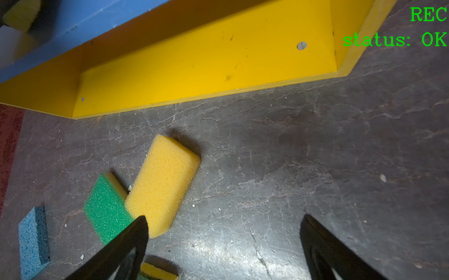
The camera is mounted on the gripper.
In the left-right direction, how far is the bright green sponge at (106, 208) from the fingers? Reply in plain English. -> With respect to the gripper tips, the lateral displacement of the bright green sponge at (106, 208) is 183 millimeters to the left.
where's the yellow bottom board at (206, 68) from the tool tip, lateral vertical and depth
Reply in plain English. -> To land the fingertips on the yellow bottom board at (206, 68), translate the gripper 24 millimeters to the left, 70 millimeters up and 177 millimeters forward.
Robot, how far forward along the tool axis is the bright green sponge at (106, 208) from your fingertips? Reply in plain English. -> Ignoring sideways offset, the bright green sponge at (106, 208) is ahead of the fingertips along the gripper's axis by 112 millimeters.
